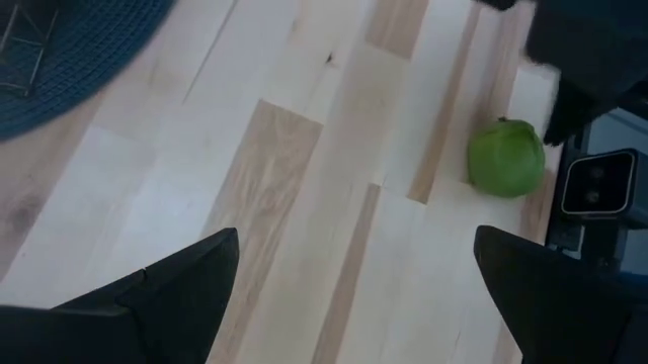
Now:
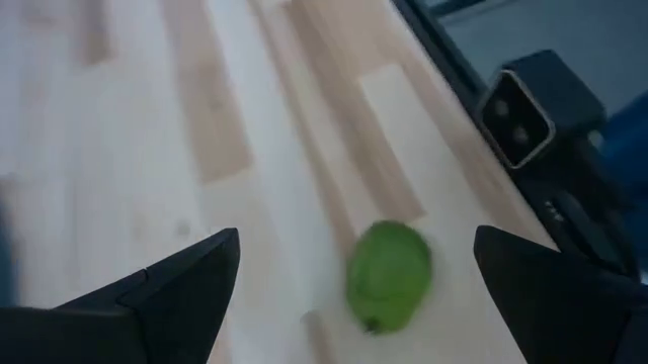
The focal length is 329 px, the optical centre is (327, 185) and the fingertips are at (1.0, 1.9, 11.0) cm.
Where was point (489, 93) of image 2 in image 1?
[592, 158]
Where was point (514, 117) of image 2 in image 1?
[598, 185]
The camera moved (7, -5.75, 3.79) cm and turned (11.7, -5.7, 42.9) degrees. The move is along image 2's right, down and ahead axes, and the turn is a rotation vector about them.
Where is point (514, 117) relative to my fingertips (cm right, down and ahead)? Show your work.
In image 1: (598, 185)
Lens distortion: small
Without the rotation = (598, 185) rotated by (-11.7, 5.7, -42.9) degrees = (588, 43)
Shift in x = 588 - 514 = 74 px
Pixels from centre = 588 - 327 = 261 px
Depth = (focal length * move right - pixels from centre * move ahead) / shift = (329 * 7 - 261 * 3.79) / 74 = (2303 - 989.19) / 74 = 1313.81 / 74 = 17.8 cm
Right of the camera = (x - centre x) * depth / focal length = (514 - 327) * 17.8 / 329 = 10.1 cm
Down from the camera = (y - centre y) * depth / focal length = (117 - 185) * 17.8 / 329 = -3.7 cm
Offset = (right, down, depth) - fingertips = (10.1, -3.7, 17.8) - (1.0, 1.9, 11.0) = (9.1, -5.6, 6.8) cm
If I closed now, would that point be between the fingertips? no
